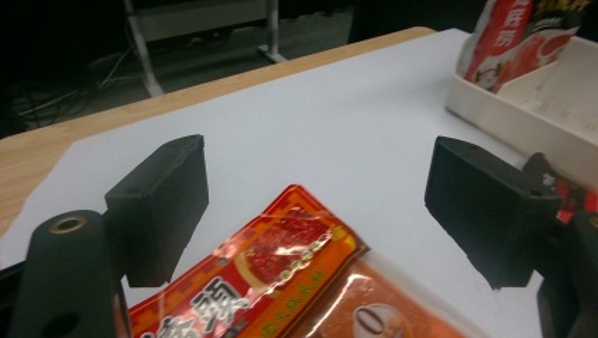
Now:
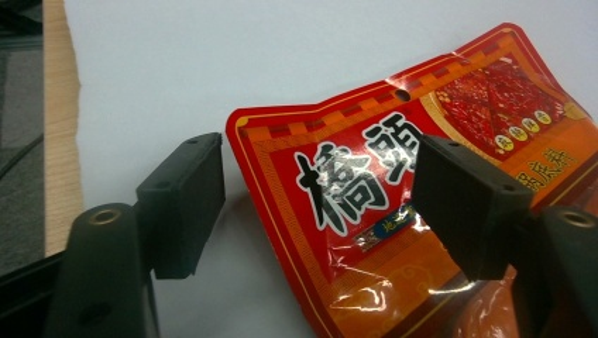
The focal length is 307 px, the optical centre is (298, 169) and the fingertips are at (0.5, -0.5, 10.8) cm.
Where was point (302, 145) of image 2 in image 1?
[149, 326]
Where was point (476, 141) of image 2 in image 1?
[267, 281]
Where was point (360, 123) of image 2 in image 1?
[190, 294]
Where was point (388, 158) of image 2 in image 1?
[206, 314]
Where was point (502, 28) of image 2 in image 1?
[289, 188]
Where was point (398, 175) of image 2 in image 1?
[211, 325]
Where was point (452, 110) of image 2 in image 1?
[254, 262]
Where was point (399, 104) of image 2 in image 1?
[219, 270]
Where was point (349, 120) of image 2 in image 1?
[183, 295]
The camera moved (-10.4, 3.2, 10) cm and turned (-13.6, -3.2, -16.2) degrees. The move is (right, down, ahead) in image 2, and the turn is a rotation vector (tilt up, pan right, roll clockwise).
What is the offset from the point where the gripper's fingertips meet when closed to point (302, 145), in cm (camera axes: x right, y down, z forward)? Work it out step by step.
Same point in image 1: (149, 326)
Lens distortion: small
Corrected for the turn = (149, 326) rotated by (13.6, 3.2, 16.2) degrees = (155, 201)
Parallax in x = 155 - 302 = -147 px
Pixels from centre = 155 - 298 = -143 px
Depth = (focal length × move right - pixels from centre × move ahead) / parallax = (307 × (-10.4) - (-143) × 10) / (-147) = (-3192.8 - (-1430)) / (-147) = -1762.8 / (-147) = 12.0 cm
Right of the camera = (x - centre x) × depth / focal length = (302 - 298) × 12.0 / 307 = 0.2 cm
Down from the camera = (y - centre y) × depth / focal length = (145 - 169) × 12.0 / 307 = -0.9 cm
From the fingertips = (right, down, depth) - fingertips = (0.2, -0.9, 12.0) - (0.5, -0.5, 10.8) = (-0.3, -0.4, 1.2) cm
Is that point where the fingertips would close? maybe
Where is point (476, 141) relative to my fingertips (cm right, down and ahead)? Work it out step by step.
Same point in image 1: (267, 281)
Lens distortion: small
Corrected for the turn = (267, 281) rotated by (13.6, 3.2, 16.2) degrees = (267, 194)
Parallax in x = 267 - 476 = -209 px
Pixels from centre = 267 - 298 = -31 px
Depth = (focal length × move right - pixels from centre × move ahead) / parallax = (307 × (-10.4) - (-31) × 10) / (-209) = (-3192.8 - (-310)) / (-209) = -2882.8 / (-209) = 13.8 cm
Right of the camera = (x - centre x) × depth / focal length = (476 - 298) × 13.8 / 307 = 8.0 cm
Down from the camera = (y - centre y) × depth / focal length = (141 - 169) × 13.8 / 307 = -1.3 cm
From the fingertips = (right, down, depth) - fingertips = (8.0, -1.3, 13.8) - (0.5, -0.5, 10.8) = (7.5, -0.8, 3.0) cm
Is that point where the fingertips would close? no
